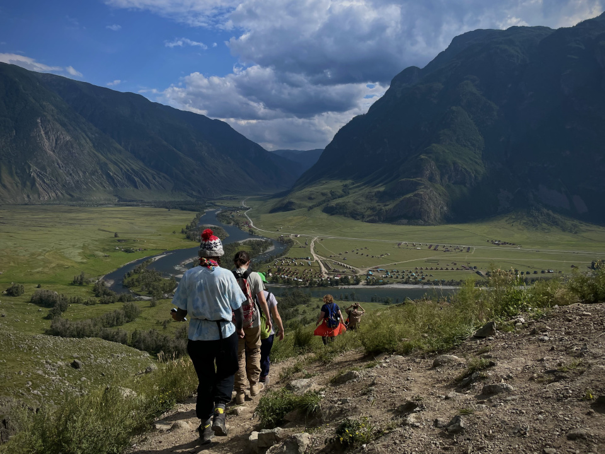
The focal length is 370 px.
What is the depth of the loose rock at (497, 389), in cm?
433.2
